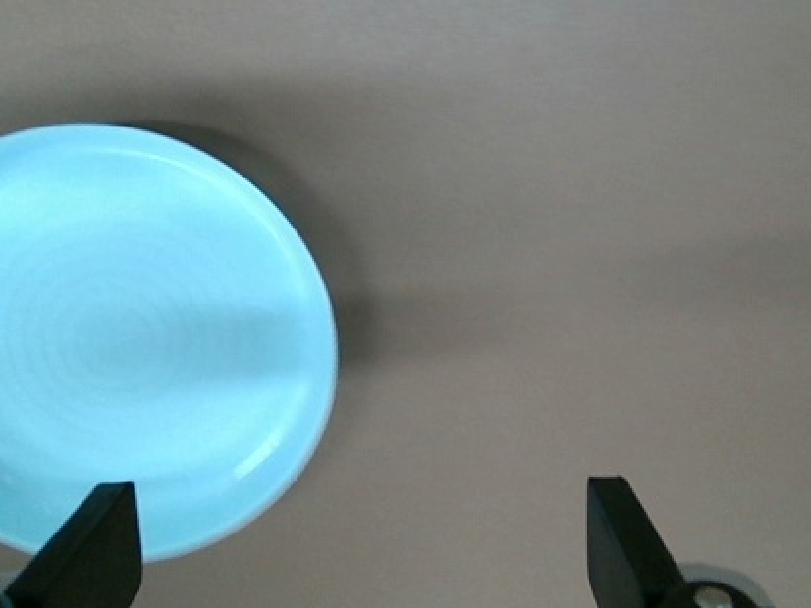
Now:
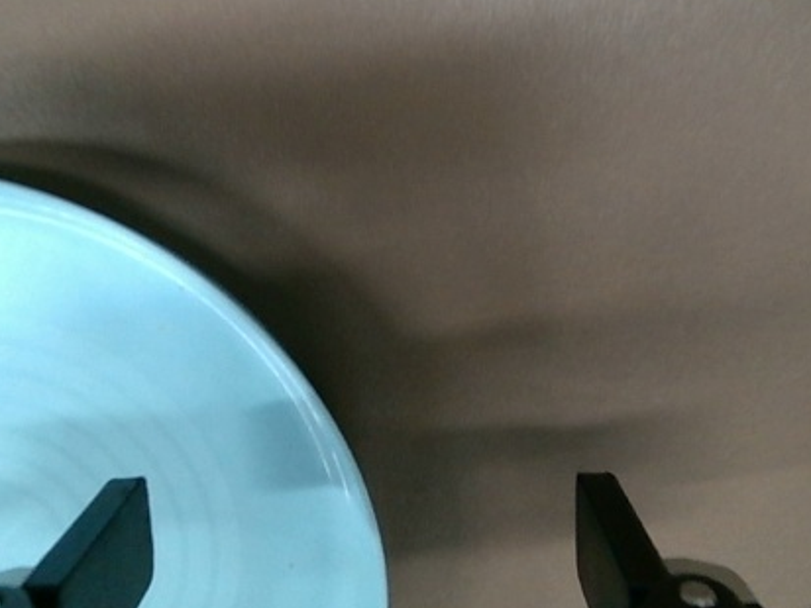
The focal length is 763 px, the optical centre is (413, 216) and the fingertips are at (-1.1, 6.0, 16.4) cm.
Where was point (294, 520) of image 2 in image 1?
[277, 385]
